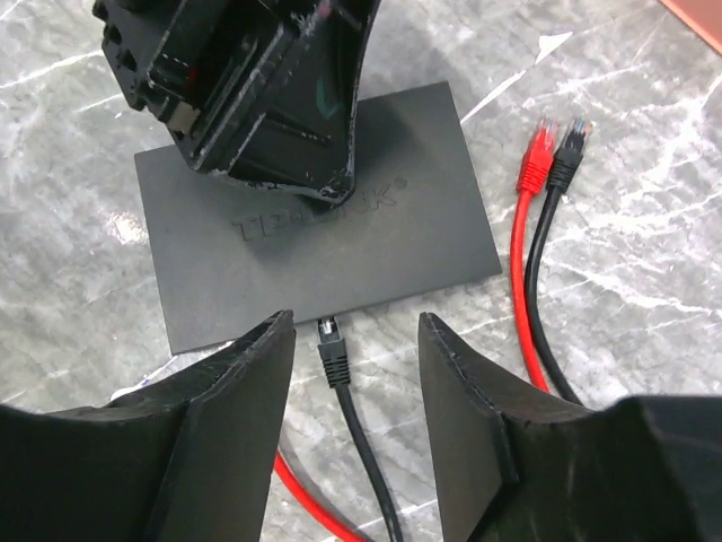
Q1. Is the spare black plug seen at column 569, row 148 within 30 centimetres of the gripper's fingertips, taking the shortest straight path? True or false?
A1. true

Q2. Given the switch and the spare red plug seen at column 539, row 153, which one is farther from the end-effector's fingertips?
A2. the spare red plug

